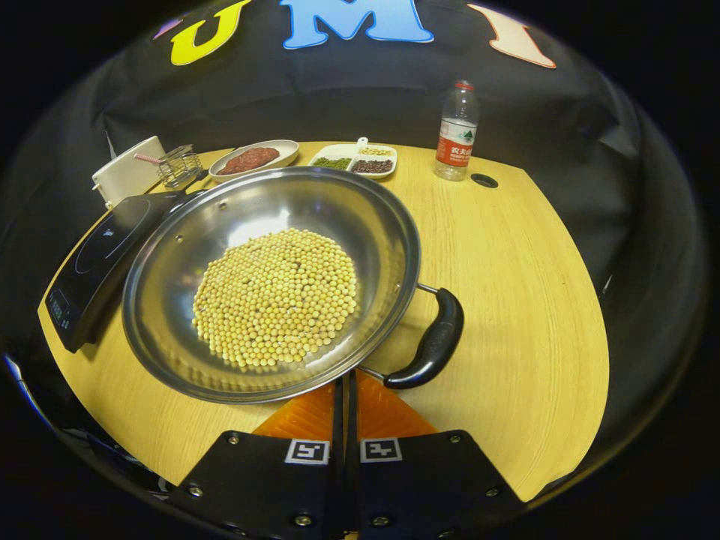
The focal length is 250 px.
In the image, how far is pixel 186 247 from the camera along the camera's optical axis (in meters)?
0.219

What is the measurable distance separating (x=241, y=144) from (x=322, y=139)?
262mm

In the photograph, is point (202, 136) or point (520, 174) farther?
point (202, 136)

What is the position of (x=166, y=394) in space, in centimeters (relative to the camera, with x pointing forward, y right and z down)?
(14.7, -18.9, 14.0)

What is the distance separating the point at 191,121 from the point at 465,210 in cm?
84.9

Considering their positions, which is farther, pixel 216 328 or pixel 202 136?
pixel 202 136

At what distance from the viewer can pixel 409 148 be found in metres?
0.493

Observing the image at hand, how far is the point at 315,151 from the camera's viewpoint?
48.7cm

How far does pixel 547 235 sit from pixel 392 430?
376mm

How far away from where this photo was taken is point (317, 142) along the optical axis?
0.526 meters

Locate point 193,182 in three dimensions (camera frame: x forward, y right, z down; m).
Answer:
(0.418, -0.376, -0.232)

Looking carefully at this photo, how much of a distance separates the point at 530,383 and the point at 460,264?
164mm

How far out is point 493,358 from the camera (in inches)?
7.02

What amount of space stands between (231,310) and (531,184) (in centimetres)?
59.5

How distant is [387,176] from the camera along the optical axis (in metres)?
0.393

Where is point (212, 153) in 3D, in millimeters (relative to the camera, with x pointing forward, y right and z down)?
(563, -450, -421)

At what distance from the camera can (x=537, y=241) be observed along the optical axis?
0.913 feet

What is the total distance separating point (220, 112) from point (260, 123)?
0.154m

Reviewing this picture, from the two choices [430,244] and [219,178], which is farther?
[219,178]

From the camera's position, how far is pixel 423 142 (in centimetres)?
48.4

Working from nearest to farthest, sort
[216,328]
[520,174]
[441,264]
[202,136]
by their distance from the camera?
[216,328] → [441,264] → [520,174] → [202,136]

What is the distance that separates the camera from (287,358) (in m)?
0.171

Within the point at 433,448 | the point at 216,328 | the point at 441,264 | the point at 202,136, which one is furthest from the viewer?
the point at 202,136
